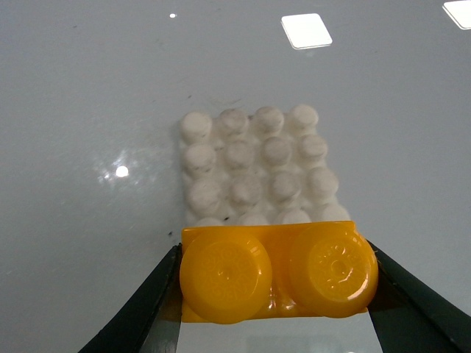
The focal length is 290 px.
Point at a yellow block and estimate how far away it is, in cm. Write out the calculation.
Location: (244, 272)
Endpoints: (179, 276), (376, 268)
Span in the image = sqrt((376 - 179)**2 + (276 - 268)**2) = 197 px
Physical span ~ 5.5 cm
Distance from the camera = focal length * physical span / span in the image = 290 * 5.5 / 197 = 8.1 cm
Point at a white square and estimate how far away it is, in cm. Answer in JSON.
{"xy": [458, 16], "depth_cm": 39.0}
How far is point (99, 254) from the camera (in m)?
0.226
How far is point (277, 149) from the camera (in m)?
0.221
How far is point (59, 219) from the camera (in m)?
0.233
